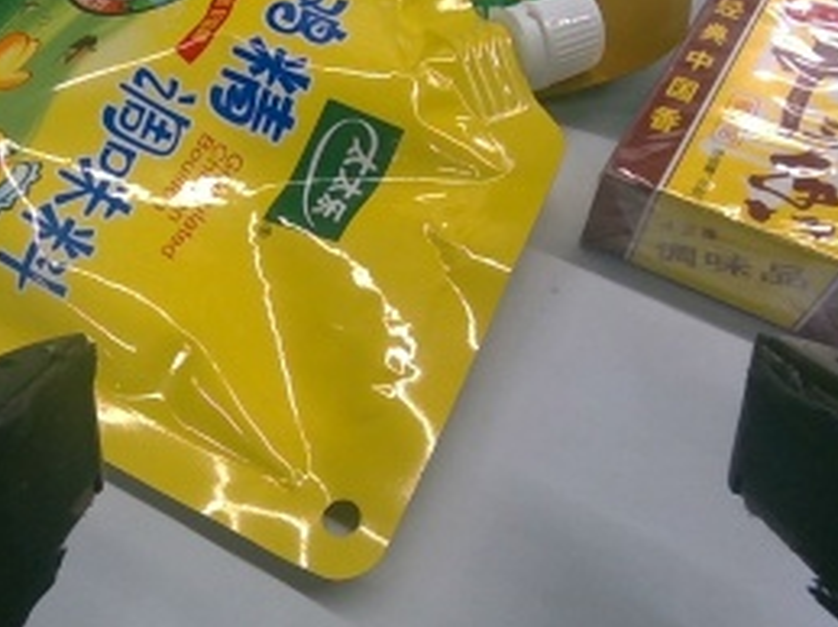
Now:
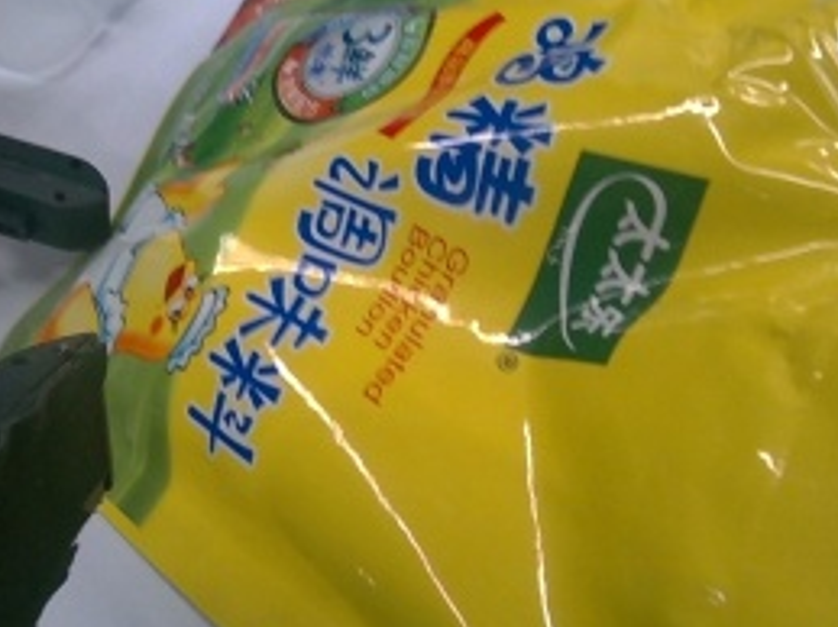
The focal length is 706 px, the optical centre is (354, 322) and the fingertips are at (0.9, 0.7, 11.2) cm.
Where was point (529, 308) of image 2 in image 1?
[282, 197]
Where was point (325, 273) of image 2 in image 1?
[126, 158]
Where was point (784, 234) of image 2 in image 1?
[443, 169]
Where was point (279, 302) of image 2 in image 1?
[89, 179]
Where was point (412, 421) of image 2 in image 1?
[197, 272]
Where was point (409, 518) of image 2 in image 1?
[192, 337]
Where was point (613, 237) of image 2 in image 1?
[343, 159]
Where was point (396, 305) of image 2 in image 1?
[185, 189]
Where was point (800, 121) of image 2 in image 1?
[456, 102]
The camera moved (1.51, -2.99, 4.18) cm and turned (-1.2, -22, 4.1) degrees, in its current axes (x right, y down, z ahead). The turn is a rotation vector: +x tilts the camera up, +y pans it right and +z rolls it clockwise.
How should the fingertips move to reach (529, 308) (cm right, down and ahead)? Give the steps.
In image 1: (282, 197)
Lens distortion: small
Corrected for the turn = (282, 197) rotated by (1.2, 22, -4.1) degrees = (549, 173)
Shift in y = 173 - 308 = -135 px
Pixels from centre = 173 - 322 = -149 px
Depth = (focal length * move down - pixels from centre * move ahead) / shift = (706 * (-2.99) - (-149) * 4.18) / (-135) = (-2110.94 - (-622.82)) / (-135) = -1488.12 / (-135) = 11.0 cm
Right of the camera = (x - centre x) * depth / focal length = (529 - 354) * 11.0 / 706 = 2.7 cm
Down from the camera = (y - centre y) * depth / focal length = (308 - 322) * 11.0 / 706 = -0.2 cm
From the fingertips = (right, down, depth) - fingertips = (2.7, -0.2, 11.0) - (0.9, 0.7, 11.2) = (1.8, -0.9, -0.2) cm
Between the fingers? yes
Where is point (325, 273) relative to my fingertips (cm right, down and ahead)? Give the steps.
In image 1: (126, 158)
Lens distortion: small
Corrected for the turn = (126, 158) rotated by (1.2, 22, -4.1) degrees = (393, 157)
Shift in y = 157 - 273 = -116 px
Pixels from centre = 157 - 322 = -165 px
Depth = (focal length * move down - pixels from centre * move ahead) / shift = (706 * (-2.99) - (-165) * 4.18) / (-116) = (-2110.94 - (-689.7)) / (-116) = -1421.24 / (-116) = 12.3 cm
Right of the camera = (x - centre x) * depth / focal length = (325 - 354) * 12.3 / 706 = -0.5 cm
Down from the camera = (y - centre y) * depth / focal length = (273 - 322) * 12.3 / 706 = -0.9 cm
From the fingertips = (right, down, depth) - fingertips = (-0.5, -0.9, 12.3) - (0.9, 0.7, 11.2) = (-1.4, -1.6, 1.1) cm
Between the fingers? maybe
